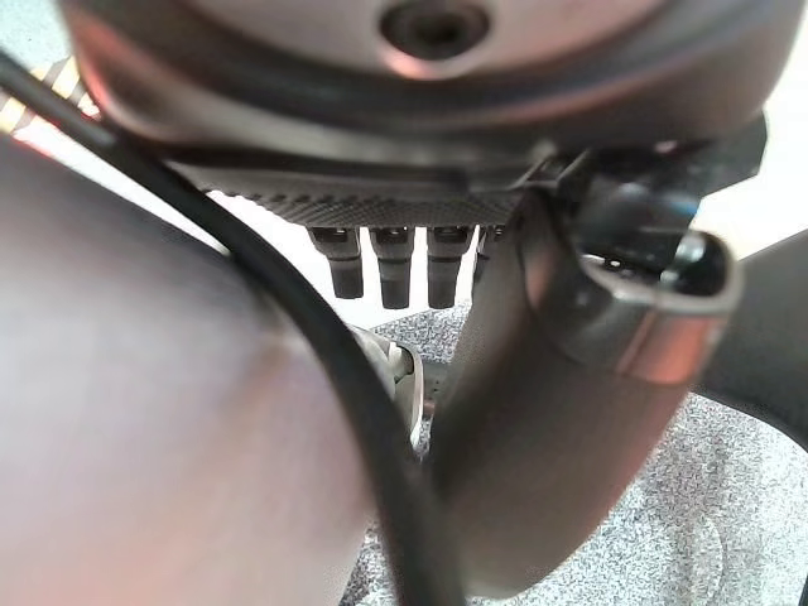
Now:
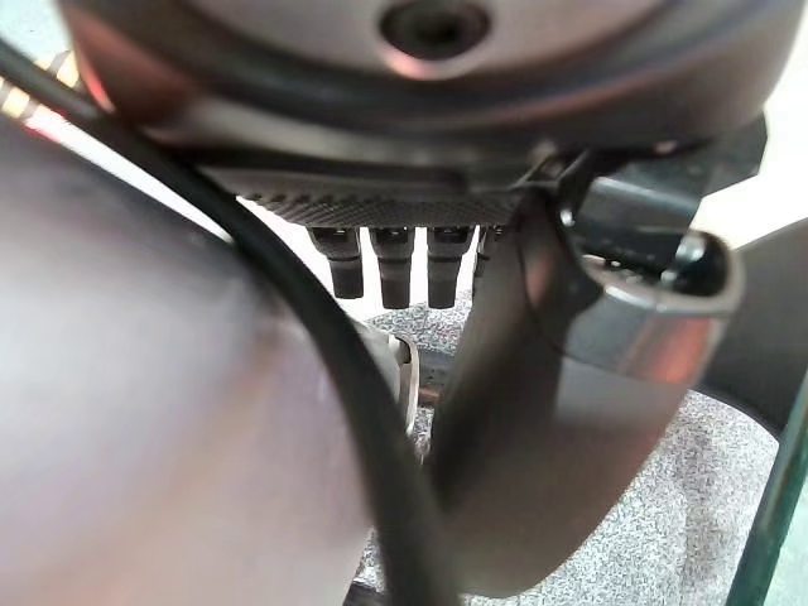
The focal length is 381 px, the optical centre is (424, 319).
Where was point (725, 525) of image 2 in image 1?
[749, 544]
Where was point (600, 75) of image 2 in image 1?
on the gripper
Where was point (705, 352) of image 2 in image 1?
on the gripper
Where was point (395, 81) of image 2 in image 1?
on the gripper
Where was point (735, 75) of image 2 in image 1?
on the gripper
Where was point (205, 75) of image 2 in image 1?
on the gripper
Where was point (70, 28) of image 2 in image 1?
on the gripper
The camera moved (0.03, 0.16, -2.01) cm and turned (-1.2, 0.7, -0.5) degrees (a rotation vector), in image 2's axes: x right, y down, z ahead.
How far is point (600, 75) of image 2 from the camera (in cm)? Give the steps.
In image 1: it moves with the camera, so can't triangulate
Depth by eye: about 4.6 cm
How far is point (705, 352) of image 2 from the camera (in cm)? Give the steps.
In image 1: it moves with the camera, so can't triangulate
Depth by eye: about 6.1 cm
